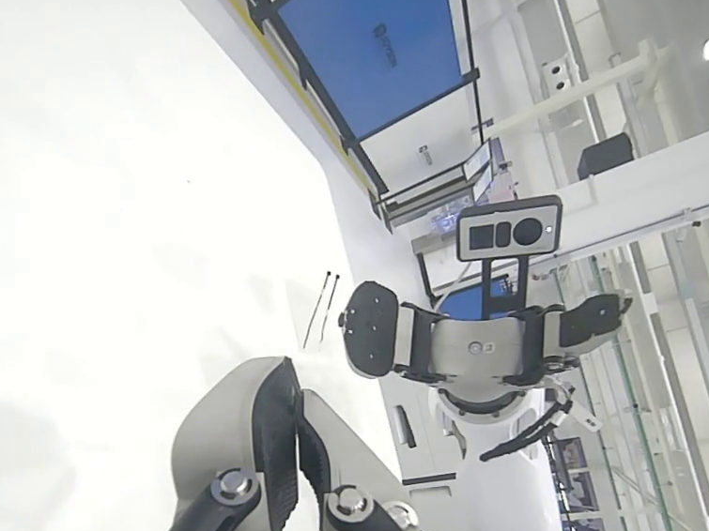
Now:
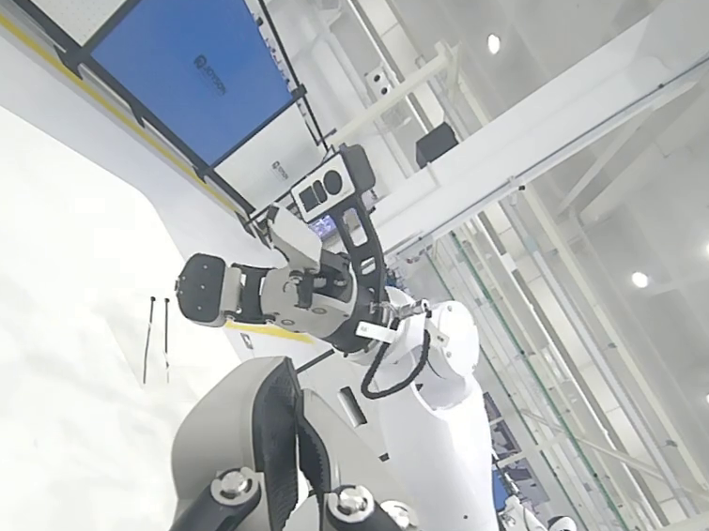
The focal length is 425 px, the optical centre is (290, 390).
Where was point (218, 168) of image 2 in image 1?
[364, 142]
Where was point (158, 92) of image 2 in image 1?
[329, 56]
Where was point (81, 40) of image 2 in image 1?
out of view
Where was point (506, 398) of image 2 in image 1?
[599, 449]
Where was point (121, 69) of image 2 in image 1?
[301, 29]
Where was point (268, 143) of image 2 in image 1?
[421, 124]
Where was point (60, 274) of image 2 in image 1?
[261, 236]
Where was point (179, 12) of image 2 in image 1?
out of view
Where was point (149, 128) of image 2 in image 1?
[311, 91]
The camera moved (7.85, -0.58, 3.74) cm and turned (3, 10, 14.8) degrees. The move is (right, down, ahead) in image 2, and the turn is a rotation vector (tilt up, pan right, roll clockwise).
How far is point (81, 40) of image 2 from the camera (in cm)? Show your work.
Match in image 1: out of view, so can't triangulate
Estimated depth ≈ 195.7 cm
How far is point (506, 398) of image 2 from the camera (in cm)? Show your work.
Match in image 1: (599, 449)
Lens distortion: small
With the camera's turn undone = (599, 449) rotated by (-3, -10, -14.8) degrees = (506, 400)
Disparity in y = 400 − 398 = 2 px, too small to triangulate
Estimated depth ≈ 466.3 cm
